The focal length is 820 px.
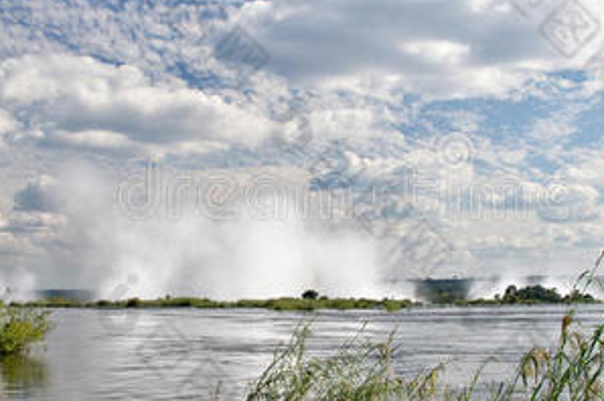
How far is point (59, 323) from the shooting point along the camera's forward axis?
79.5m

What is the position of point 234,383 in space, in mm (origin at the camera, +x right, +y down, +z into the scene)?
(-2082, 5728, 26001)

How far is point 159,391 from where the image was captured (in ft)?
80.9

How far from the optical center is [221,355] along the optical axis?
38325 millimetres

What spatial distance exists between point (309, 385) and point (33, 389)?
11150 mm

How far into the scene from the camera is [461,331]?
5656cm

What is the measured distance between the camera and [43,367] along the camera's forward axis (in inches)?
1271

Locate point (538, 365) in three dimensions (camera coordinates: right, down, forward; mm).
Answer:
(1813, 1265, 6203)

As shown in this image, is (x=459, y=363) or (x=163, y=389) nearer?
(x=163, y=389)

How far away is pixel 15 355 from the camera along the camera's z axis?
1425 inches

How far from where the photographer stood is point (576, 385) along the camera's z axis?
6.67 metres

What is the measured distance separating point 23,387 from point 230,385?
612 centimetres

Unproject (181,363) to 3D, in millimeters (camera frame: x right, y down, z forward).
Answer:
(-4944, 6755, 34611)

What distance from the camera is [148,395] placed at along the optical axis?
23.7m

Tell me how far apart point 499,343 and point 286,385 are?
1090 inches

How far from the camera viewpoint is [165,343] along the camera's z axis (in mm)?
49285

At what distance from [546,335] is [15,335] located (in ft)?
90.2

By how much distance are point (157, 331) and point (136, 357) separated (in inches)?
1062

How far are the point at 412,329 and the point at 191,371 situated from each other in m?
32.0
